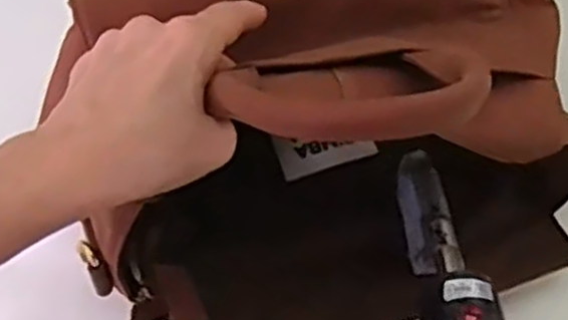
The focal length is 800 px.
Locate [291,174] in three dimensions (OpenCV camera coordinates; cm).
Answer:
(0.5, 0.8, 48.0)

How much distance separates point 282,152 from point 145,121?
0.181 metres

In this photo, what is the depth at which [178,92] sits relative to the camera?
32.0 centimetres

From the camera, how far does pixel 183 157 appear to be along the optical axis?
0.322 m

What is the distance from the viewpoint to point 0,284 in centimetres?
45.8

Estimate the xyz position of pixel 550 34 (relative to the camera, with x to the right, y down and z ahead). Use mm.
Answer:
(150, -70, 442)

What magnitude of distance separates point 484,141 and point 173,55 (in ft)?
0.549

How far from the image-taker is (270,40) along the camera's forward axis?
43.9 centimetres

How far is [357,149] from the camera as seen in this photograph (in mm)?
490

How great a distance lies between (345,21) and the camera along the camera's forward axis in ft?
1.461

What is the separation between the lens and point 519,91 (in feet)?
1.300

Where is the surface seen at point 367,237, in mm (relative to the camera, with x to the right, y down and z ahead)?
(49, 45, 463)

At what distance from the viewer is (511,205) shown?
0.460 m

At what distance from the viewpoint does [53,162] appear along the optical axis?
11.56 inches
